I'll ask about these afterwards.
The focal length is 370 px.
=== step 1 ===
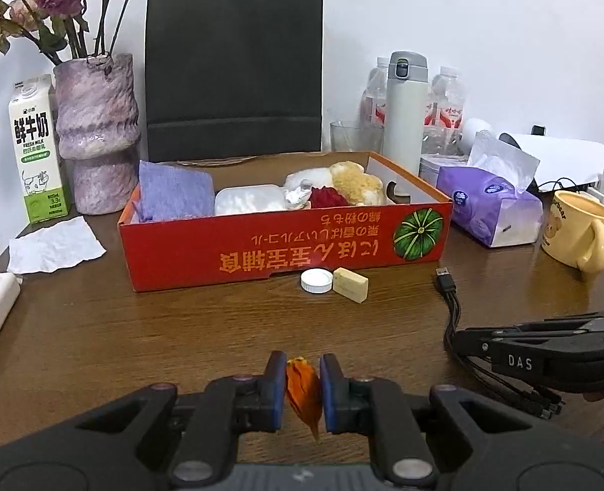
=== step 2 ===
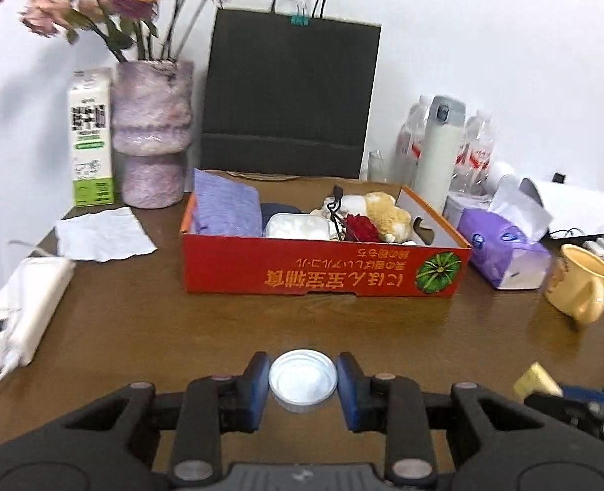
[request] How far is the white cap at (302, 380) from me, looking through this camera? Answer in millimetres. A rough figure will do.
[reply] Roughly 123 millimetres.
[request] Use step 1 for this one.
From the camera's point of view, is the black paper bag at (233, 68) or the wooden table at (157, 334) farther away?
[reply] The black paper bag.
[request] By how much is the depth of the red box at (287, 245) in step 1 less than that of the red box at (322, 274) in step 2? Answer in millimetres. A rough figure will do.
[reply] 54 millimetres.
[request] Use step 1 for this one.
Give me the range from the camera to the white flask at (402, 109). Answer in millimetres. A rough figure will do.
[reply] Roughly 527 millimetres.
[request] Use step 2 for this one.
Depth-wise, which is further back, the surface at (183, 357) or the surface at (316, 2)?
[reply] The surface at (316, 2).
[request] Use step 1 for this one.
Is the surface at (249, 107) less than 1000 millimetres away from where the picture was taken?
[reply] Yes.
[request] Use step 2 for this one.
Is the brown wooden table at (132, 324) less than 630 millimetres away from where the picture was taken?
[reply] Yes.
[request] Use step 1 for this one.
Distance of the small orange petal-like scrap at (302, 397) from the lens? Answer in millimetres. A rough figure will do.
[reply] Roughly 124 millimetres.
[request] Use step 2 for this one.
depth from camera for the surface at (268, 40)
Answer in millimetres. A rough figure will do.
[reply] Roughly 494 millimetres.
